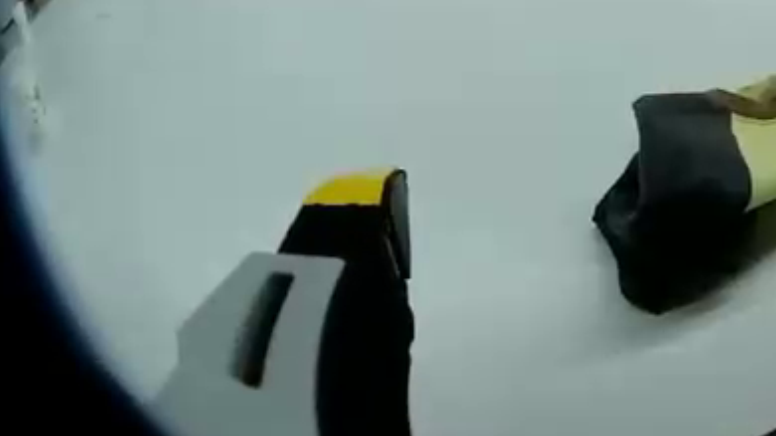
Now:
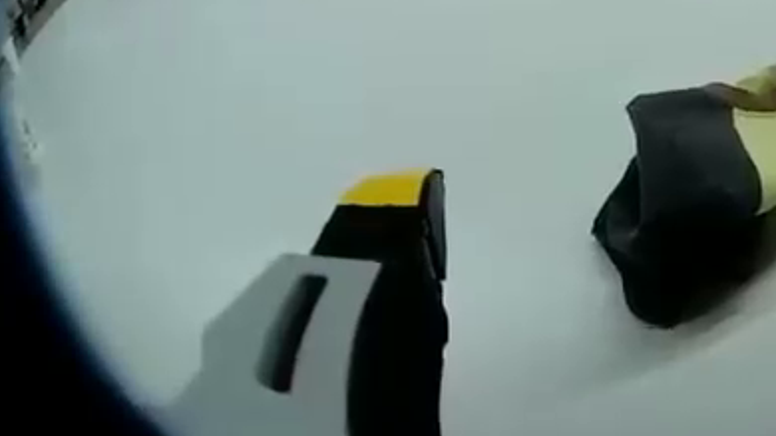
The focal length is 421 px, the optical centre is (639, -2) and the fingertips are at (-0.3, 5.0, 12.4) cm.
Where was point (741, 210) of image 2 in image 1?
[731, 208]
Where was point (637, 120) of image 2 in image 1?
[641, 118]
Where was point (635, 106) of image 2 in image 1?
[640, 105]
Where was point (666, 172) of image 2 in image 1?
[665, 168]
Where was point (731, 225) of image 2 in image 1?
[723, 221]
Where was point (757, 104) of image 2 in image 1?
[755, 111]
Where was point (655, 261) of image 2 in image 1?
[650, 251]
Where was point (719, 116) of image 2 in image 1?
[718, 120]
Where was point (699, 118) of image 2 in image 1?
[699, 120]
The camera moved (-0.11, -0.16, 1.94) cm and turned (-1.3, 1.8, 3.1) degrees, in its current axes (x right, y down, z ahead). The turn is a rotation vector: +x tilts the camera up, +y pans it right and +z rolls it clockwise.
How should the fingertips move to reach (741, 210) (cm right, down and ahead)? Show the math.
Same point in image 1: (731, 208)
Lens distortion: too large to triangulate
Depth by eye ≈ 15.9 cm
Right of the camera ≈ 4.3 cm
Down from the camera ≈ 9.0 cm
From the fingertips = (right, down, depth) − fingertips = (4.3, 9.0, 15.9) − (-0.3, 5.0, 12.4) = (4.6, 4.0, 3.5) cm
Would the fingertips close on that exact spot? no
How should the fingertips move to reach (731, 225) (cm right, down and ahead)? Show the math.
Same point in image 1: (723, 221)
Lens distortion: too large to triangulate
Depth by eye ≈ 15.7 cm
Right of the camera ≈ 3.9 cm
Down from the camera ≈ 9.7 cm
From the fingertips = (right, down, depth) − fingertips = (3.9, 9.7, 15.7) − (-0.3, 5.0, 12.4) = (4.2, 4.7, 3.3) cm
Would the fingertips close on that exact spot? no
